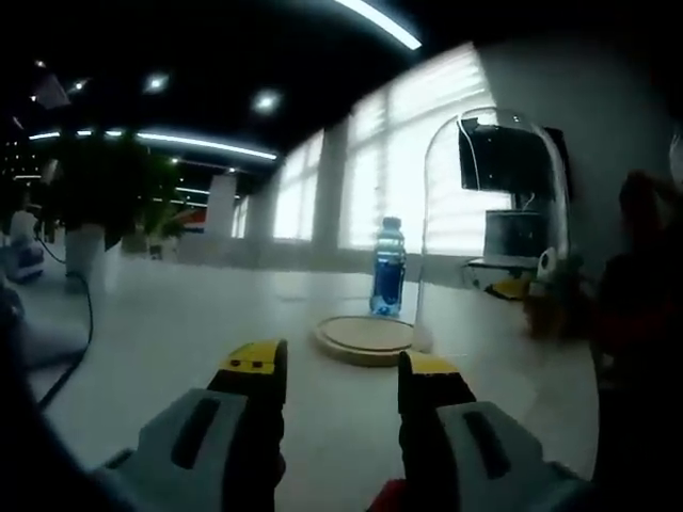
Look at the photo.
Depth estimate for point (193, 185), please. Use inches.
~172.5 in
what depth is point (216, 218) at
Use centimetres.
~474.1 cm
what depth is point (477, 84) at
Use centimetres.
~124.0 cm
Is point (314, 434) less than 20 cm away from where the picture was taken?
Yes
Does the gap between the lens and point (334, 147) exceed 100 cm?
Yes
